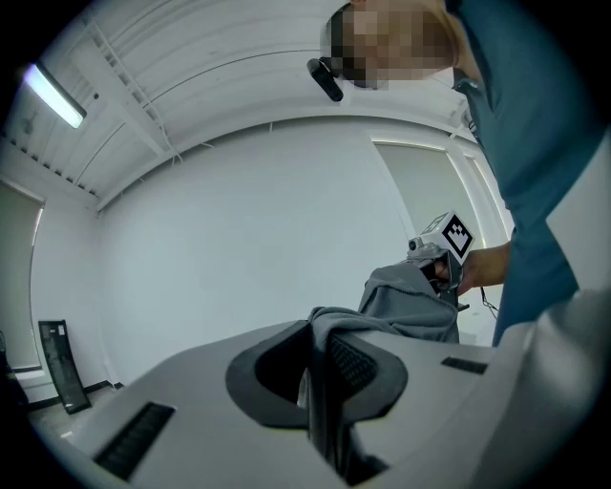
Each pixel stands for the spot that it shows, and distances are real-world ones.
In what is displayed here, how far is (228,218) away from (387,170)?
1363mm

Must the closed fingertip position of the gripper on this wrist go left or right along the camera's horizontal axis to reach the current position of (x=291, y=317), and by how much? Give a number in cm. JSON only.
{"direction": "left", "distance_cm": 10.0}

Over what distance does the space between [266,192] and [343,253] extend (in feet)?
2.356

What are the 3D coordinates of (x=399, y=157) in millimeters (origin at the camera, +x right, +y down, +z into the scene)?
(1034, -991, 1283)

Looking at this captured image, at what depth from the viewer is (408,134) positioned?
1214 mm

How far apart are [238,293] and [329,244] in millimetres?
701

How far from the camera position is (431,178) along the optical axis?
1.253 meters

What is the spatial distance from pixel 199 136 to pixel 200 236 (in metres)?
1.005

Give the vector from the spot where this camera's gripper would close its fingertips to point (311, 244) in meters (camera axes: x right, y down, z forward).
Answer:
(0.028, -0.068, 0.840)

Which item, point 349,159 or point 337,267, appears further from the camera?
point 349,159

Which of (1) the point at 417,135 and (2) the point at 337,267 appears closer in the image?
(2) the point at 337,267

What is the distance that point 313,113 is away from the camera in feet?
3.529

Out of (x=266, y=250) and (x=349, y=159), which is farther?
(x=349, y=159)

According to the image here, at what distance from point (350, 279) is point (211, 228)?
3.548 feet

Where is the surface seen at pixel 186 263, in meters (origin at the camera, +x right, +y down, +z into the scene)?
(-0.936, 0.132, 0.934)

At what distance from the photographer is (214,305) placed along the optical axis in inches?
34.29

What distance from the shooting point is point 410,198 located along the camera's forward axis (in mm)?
1180

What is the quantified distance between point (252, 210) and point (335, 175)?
69.5 centimetres

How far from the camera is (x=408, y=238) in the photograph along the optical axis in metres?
0.945

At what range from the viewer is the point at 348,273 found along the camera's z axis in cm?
90.4

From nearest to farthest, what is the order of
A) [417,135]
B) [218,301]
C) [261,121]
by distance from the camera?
[218,301] < [261,121] < [417,135]

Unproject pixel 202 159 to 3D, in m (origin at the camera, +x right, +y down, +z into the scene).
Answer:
(-1.046, -0.885, 1.141)

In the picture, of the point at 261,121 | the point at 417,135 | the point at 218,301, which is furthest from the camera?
the point at 417,135

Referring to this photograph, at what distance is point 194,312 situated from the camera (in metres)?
0.855

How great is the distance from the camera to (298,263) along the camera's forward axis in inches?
36.47

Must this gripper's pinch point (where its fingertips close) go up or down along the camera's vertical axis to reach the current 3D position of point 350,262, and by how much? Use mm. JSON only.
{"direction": "down", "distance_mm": 52}

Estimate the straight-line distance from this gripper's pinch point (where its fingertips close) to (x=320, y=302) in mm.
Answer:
822
